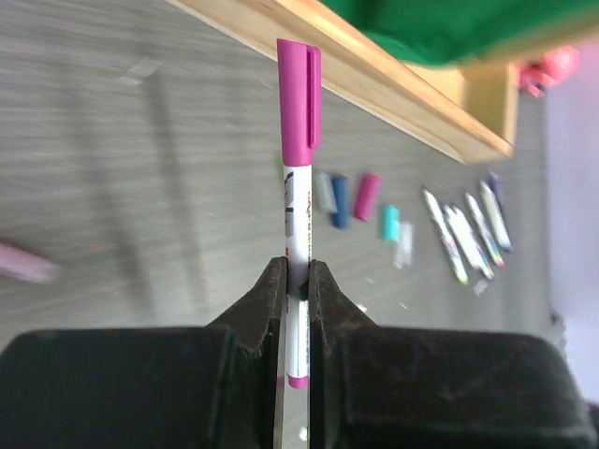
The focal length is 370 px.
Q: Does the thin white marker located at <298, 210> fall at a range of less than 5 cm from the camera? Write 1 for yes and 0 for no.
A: 0
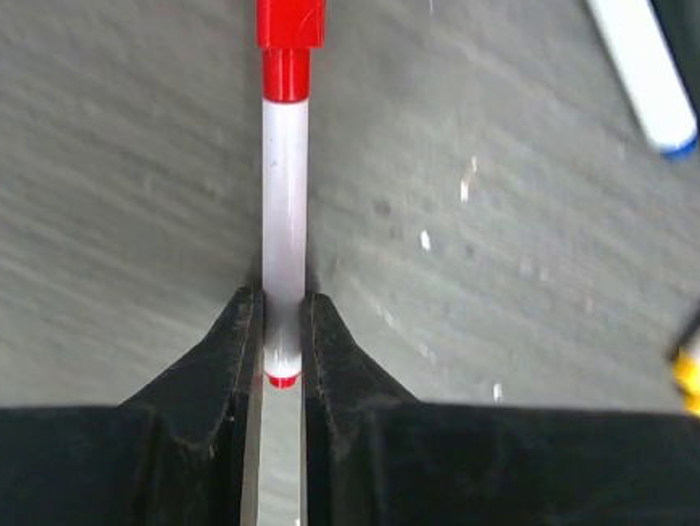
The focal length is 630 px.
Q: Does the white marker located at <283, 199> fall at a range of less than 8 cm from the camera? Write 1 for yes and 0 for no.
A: 0
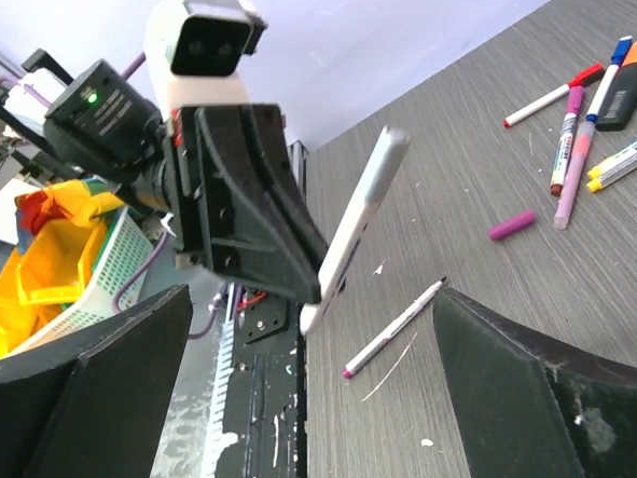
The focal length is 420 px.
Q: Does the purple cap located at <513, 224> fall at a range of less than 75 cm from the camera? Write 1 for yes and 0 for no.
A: 1
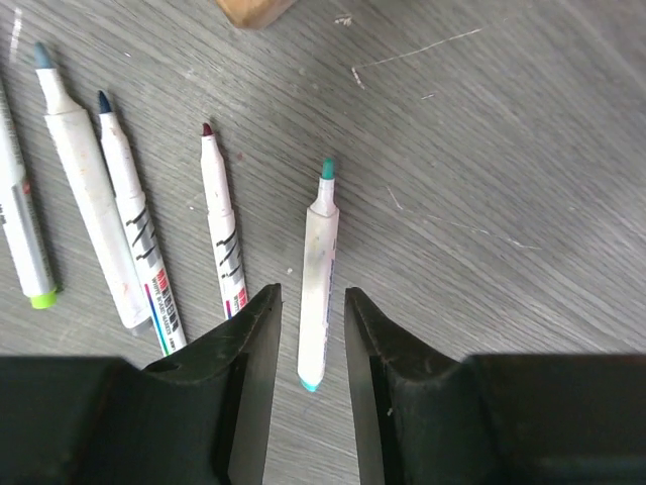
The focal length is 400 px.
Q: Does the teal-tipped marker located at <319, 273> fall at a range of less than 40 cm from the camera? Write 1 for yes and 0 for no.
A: 1
